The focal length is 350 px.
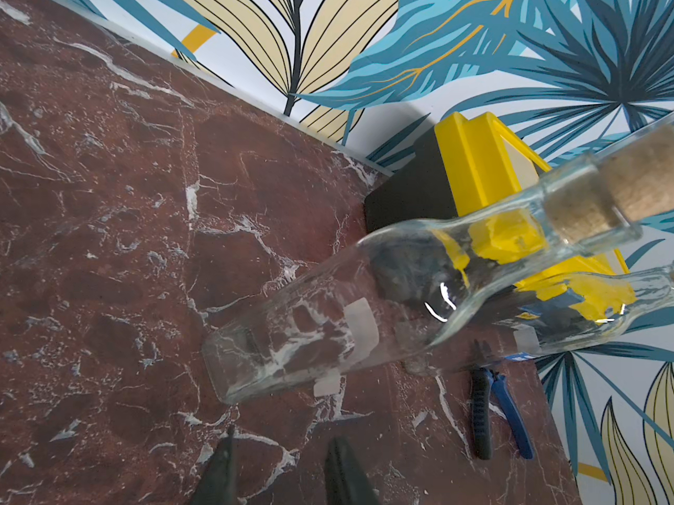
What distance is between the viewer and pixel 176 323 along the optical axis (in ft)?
0.870

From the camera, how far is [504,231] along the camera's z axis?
139mm

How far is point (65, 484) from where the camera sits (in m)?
0.184

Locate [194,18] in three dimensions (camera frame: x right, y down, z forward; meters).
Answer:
(-0.160, -0.245, 0.373)

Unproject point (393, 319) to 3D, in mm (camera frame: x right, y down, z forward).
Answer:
(23, 27, 160)

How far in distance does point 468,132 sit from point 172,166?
310 millimetres

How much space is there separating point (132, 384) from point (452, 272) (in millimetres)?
218

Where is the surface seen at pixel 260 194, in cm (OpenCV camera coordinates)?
(-8.7, -6.0, 38.5)

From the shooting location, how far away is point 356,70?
474 mm

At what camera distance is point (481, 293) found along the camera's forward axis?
0.151 metres

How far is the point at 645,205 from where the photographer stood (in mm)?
118

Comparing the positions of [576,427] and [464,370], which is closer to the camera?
[464,370]

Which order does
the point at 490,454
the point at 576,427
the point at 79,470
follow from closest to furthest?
the point at 79,470, the point at 490,454, the point at 576,427

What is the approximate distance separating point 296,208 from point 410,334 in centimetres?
28.0

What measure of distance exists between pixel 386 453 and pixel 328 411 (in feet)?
0.266

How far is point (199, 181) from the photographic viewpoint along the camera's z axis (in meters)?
0.333

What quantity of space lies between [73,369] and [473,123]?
1.384 feet

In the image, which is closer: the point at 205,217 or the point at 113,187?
the point at 113,187

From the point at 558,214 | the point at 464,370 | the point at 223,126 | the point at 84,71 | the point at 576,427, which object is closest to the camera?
the point at 558,214

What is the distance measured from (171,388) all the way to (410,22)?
1.476 feet

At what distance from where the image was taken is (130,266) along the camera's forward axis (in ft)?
0.838

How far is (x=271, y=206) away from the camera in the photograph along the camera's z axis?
0.389m

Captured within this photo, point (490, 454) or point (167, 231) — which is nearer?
point (167, 231)
